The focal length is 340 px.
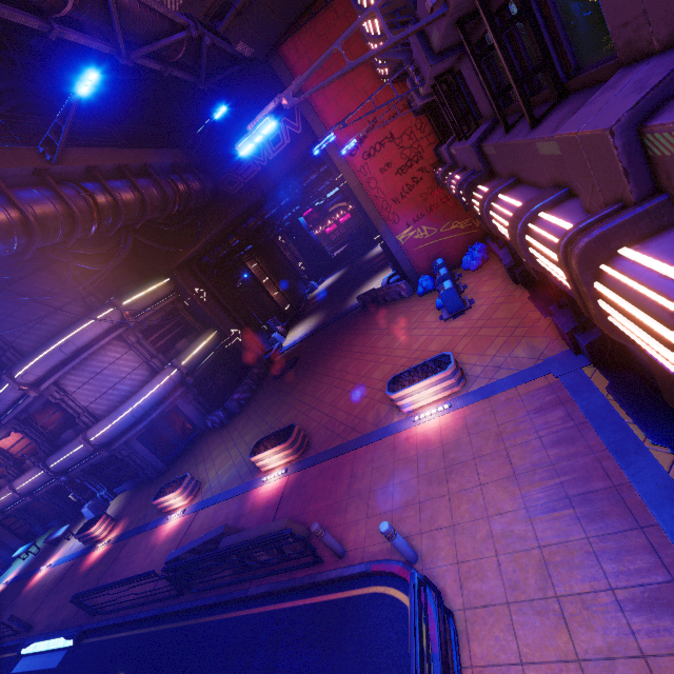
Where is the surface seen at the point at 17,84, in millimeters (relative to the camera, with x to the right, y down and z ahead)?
(-16612, -13109, 17516)

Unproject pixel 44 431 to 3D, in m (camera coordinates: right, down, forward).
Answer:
(-17.75, 5.72, 20.47)

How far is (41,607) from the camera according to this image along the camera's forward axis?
50.9 feet

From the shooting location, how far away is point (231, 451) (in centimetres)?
1641

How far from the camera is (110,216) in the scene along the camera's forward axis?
1258 cm

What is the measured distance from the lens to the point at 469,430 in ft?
27.2

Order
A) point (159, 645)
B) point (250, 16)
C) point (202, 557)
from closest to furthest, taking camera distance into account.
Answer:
1. point (202, 557)
2. point (159, 645)
3. point (250, 16)

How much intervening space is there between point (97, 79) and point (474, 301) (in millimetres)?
23064

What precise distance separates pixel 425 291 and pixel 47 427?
23.6 m

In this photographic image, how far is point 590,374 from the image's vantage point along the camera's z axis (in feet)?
24.3

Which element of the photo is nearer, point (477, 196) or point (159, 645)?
point (477, 196)

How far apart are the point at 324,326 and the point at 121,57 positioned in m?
16.5

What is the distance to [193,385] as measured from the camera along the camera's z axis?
21.4m

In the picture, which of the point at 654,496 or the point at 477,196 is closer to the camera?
the point at 654,496

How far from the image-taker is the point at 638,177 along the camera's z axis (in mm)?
2188

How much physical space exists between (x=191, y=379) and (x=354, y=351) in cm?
1065

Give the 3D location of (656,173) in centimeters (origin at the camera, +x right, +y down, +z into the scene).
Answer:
(202, -103, 212)

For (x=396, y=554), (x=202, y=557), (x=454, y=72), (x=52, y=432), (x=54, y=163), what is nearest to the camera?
(x=396, y=554)

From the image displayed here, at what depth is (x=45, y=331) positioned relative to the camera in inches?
678

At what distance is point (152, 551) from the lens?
13273mm

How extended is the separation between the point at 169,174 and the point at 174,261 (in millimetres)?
6608

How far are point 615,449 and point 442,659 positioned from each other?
4.40 meters
